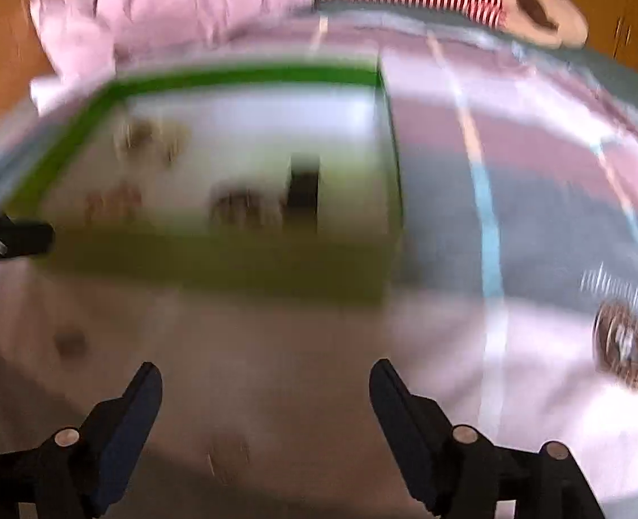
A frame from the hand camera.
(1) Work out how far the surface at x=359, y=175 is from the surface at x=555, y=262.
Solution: I get 17.7 cm.
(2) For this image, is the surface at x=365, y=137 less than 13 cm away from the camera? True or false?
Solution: false
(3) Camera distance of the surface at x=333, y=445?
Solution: 16.3 cm or so.
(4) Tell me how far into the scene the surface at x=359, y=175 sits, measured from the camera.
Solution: Estimated at 28.0 cm.
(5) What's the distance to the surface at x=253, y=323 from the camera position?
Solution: Roughly 20.4 cm from the viewpoint.
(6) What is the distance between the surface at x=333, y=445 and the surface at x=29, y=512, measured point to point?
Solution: 20.1 cm
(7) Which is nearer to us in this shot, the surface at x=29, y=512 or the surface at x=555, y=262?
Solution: I'd say the surface at x=29, y=512.
